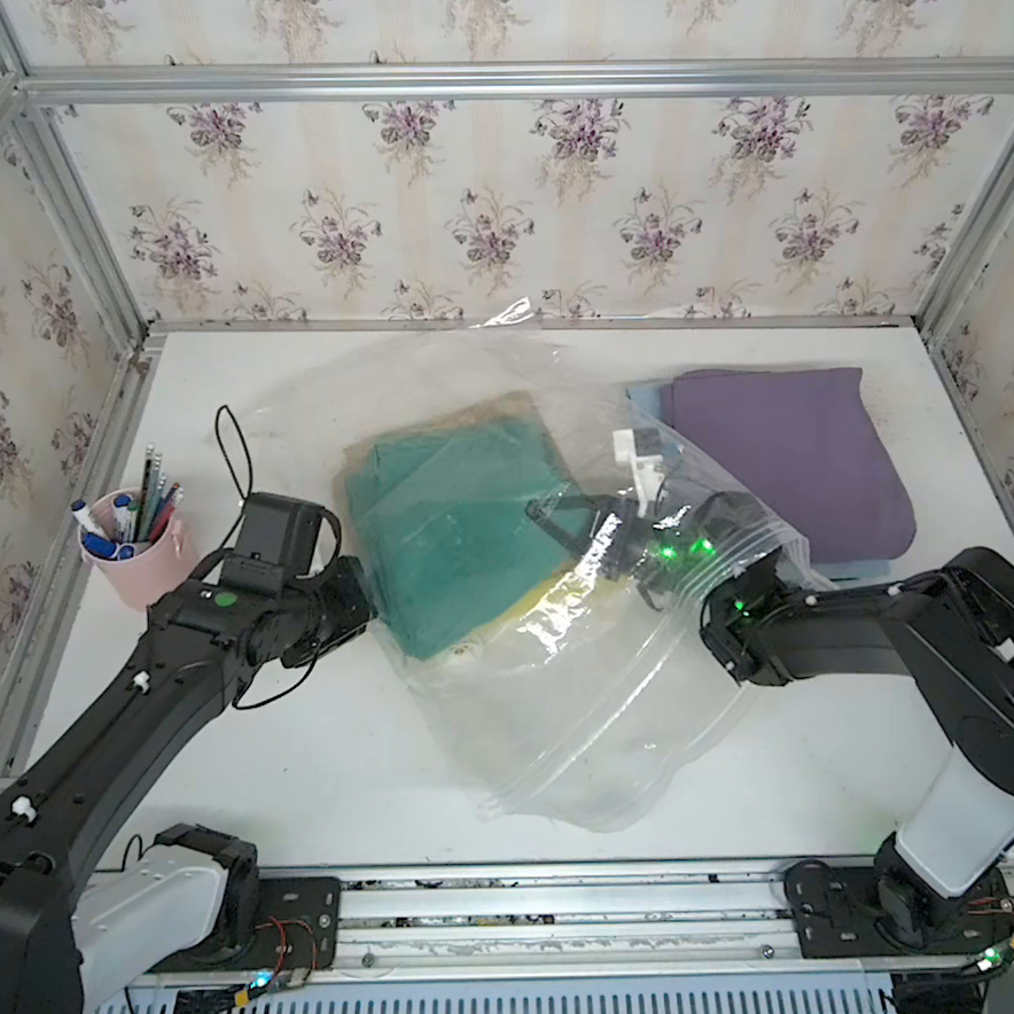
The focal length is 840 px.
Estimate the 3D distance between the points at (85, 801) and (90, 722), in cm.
5.4
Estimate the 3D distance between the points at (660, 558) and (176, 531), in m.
0.51
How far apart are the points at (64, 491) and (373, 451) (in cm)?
44.2
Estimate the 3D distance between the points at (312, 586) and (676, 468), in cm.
34.9
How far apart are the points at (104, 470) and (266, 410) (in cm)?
22.0
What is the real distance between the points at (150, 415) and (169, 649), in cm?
65.3
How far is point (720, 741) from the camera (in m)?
0.76
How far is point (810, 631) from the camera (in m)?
0.64
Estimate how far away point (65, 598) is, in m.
0.97
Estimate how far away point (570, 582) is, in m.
0.73
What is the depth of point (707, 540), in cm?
69.2
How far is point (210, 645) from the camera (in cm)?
56.1
